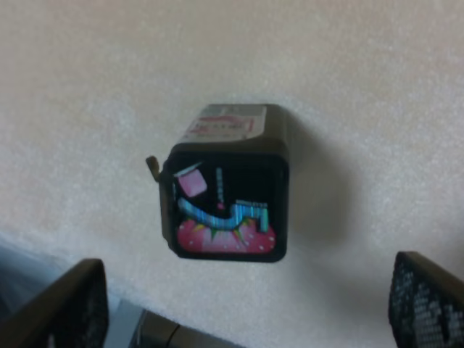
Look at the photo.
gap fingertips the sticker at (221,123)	2.9 inches
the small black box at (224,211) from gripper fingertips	1.3 inches
